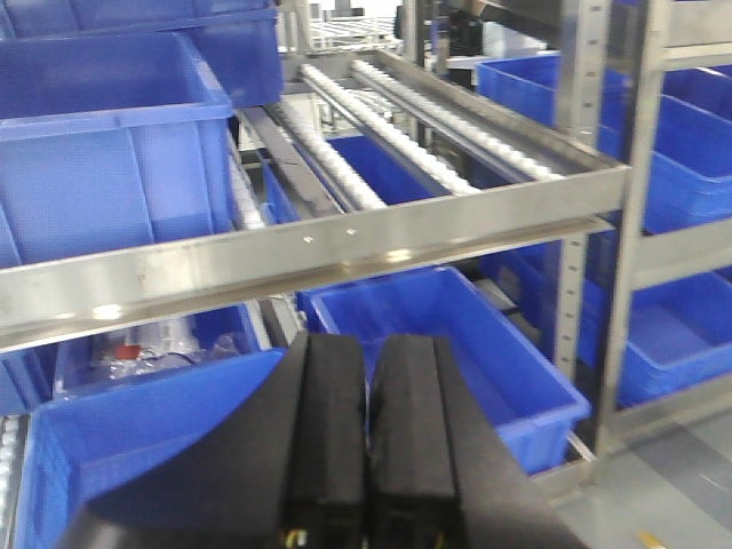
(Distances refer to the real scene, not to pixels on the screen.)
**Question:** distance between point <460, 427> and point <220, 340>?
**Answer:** 46 inches.

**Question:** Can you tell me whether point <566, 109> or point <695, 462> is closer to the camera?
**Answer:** Point <566, 109>.

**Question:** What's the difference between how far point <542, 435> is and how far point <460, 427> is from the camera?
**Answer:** 33 inches.

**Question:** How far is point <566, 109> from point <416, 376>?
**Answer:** 36 inches.

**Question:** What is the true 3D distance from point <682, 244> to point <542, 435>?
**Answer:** 18 inches.

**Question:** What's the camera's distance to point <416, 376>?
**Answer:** 4 inches.

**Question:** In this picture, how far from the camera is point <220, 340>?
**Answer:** 47 inches.

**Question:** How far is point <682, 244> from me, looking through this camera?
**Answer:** 42 inches.

